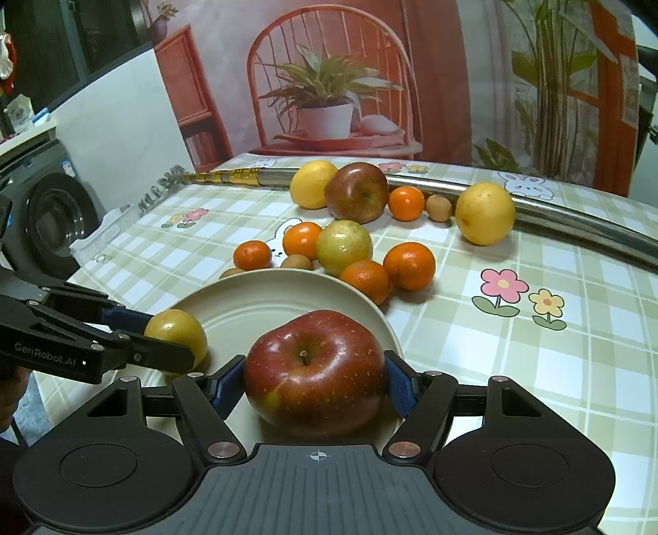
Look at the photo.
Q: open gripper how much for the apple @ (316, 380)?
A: 5.7 centimeters
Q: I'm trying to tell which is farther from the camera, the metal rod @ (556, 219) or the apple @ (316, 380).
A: the metal rod
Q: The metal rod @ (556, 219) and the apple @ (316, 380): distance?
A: 27.6 centimeters
